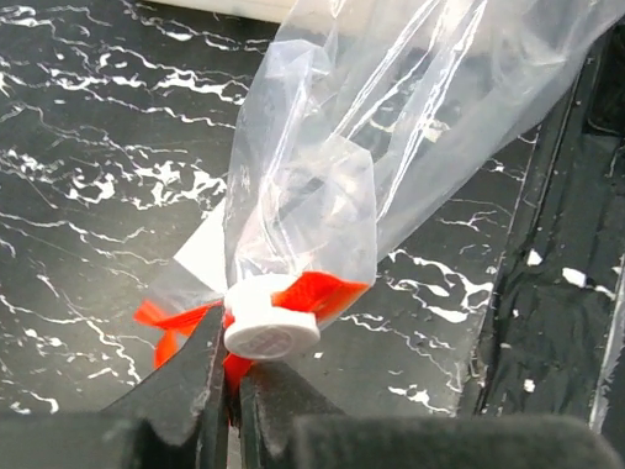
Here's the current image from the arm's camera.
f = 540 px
How far do you reckon the surface at column 477, row 300 is from the surface at column 52, row 247? (Unit: meters)
About 0.331 metres
Camera-to-surface at column 52, row 247 range? (Unit: meters)
About 0.412 metres
Find the distance between the surface at column 592, row 335 and the camera. (Unit: meters)
About 0.387 metres
